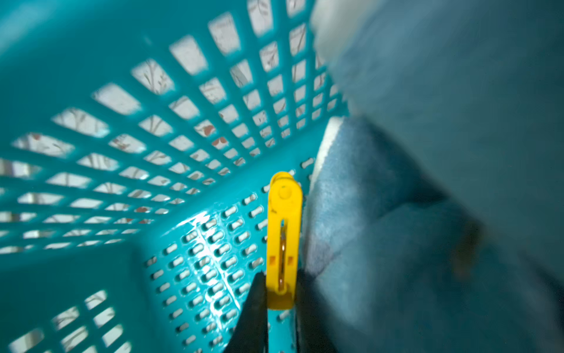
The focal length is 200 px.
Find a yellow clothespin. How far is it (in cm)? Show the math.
Pixel: (285, 195)
Opposite edges: (267, 240), (298, 242)
Size in the image = √((298 − 267)² + (242 − 240)²) = 31 px
Physical size ≈ 1.3 cm
Depth = focal length × physical size ÷ size in the image = 200 × 1.3 ÷ 31 = 8.4 cm
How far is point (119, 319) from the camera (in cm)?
11.7
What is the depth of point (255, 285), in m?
0.083
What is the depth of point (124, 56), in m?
0.045
